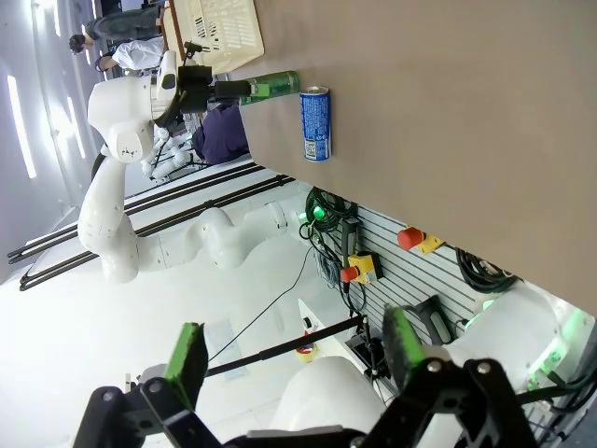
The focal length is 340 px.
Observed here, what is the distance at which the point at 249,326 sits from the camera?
1.695 meters

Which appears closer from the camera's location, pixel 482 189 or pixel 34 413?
pixel 482 189

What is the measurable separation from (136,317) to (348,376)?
5.122 feet

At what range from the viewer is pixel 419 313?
0.706 m

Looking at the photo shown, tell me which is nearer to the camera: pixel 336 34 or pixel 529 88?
pixel 529 88

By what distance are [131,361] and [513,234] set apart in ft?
6.042

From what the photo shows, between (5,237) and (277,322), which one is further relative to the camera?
(5,237)

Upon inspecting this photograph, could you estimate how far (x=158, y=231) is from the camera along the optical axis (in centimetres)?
162.7

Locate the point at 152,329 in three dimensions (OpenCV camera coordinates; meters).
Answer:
(-0.775, 0.531, 1.637)

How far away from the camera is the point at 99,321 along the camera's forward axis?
155.1 centimetres

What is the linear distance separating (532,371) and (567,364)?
94 mm

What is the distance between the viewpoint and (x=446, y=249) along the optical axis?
619 mm

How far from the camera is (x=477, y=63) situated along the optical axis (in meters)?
0.281

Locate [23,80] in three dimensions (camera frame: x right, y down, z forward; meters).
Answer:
(-3.010, -1.651, 2.547)

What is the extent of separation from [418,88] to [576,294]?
299mm

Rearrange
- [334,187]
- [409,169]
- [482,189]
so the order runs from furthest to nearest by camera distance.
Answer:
[334,187]
[409,169]
[482,189]

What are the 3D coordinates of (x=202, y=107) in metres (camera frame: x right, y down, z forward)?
(-0.178, -0.232, 0.591)

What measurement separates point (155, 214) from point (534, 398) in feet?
5.658

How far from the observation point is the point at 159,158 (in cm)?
296.1

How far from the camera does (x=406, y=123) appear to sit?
42.1 cm

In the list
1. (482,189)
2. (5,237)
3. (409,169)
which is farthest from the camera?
(5,237)

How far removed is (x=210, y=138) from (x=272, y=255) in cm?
92.4

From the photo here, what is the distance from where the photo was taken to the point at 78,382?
1466 millimetres
